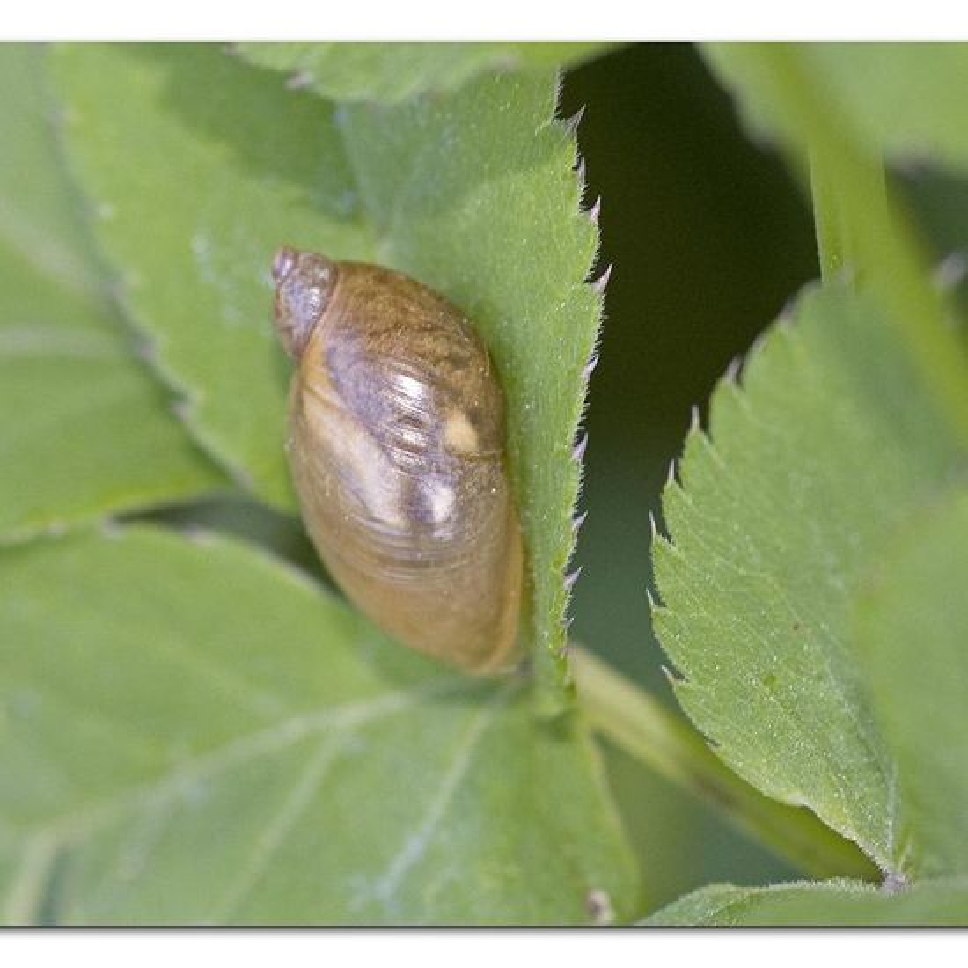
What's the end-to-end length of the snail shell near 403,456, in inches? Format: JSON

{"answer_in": 0.6}

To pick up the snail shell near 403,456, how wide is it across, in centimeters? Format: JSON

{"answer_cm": 0.7}

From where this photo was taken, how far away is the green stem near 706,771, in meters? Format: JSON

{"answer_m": 0.080}

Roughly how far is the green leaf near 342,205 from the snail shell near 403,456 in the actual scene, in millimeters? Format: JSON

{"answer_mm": 12}

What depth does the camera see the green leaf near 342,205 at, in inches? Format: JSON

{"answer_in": 3.1}

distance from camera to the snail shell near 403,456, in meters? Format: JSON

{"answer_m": 0.070}

